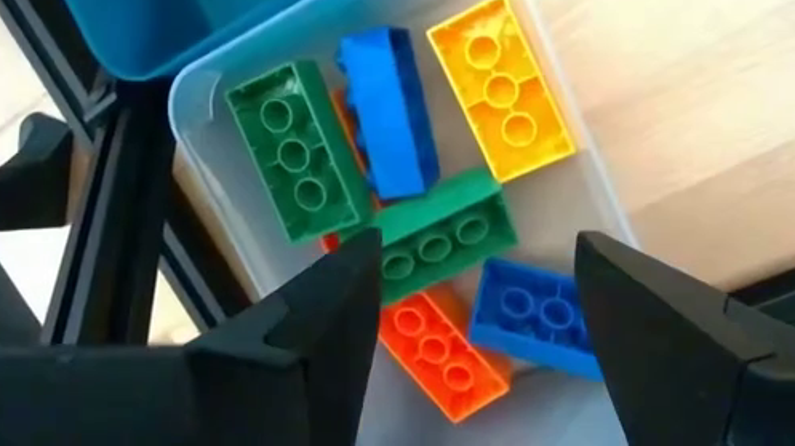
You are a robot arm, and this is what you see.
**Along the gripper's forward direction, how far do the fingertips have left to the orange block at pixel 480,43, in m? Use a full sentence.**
In the pointing direction, the distance still to close between the jaws and the orange block at pixel 480,43 is 0.092 metres.

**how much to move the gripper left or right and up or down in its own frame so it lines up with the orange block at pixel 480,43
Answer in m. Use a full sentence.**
Aligning the claw with the orange block at pixel 480,43 in the tool frame takes 0.012 metres to the right and 0.032 metres up.

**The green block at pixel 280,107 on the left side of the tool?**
Yes

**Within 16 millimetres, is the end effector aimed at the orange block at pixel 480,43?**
No

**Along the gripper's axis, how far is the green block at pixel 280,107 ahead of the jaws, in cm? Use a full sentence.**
In the pointing direction, the distance still to close between the jaws and the green block at pixel 280,107 is 9.5 centimetres.

